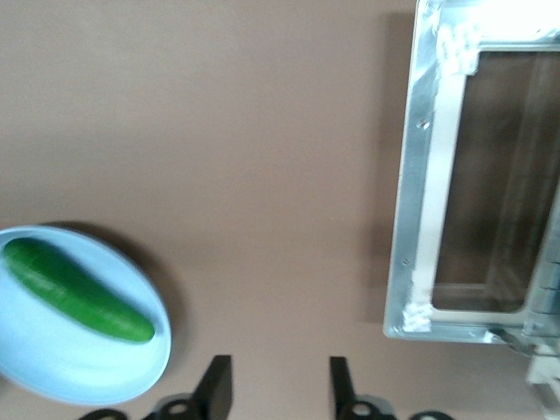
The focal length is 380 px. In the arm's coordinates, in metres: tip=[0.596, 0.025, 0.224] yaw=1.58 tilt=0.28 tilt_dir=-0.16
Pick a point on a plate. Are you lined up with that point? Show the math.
Plate: pixel (40, 348)
Spot straight below the gripper: (311, 200)
Gap right in the picture ≈ -0.317 m
Gap up in the picture ≈ -0.171 m
Picture right, in the arm's axes = (cos(yaw), sin(yaw)) = (cos(1.58), sin(1.58)) = (-0.009, 1.000)
Picture up, in the arm's axes = (-sin(yaw), cos(yaw)) = (-1.000, -0.009)
Move = gap right × picture right + gap up × picture up = -0.317 × (-0.009, 1.000) + (-0.171) × (-1.000, -0.009) = (0.174, -0.315) m
Target = tip + move = (0.596, 0.025) + (0.174, -0.315) = (0.770, -0.290) m
Length of the move = √(0.174² + (-0.315)²) = 0.360 m
Lined up (within 0.02 m)? 0.360 ≥ 0.02, so no
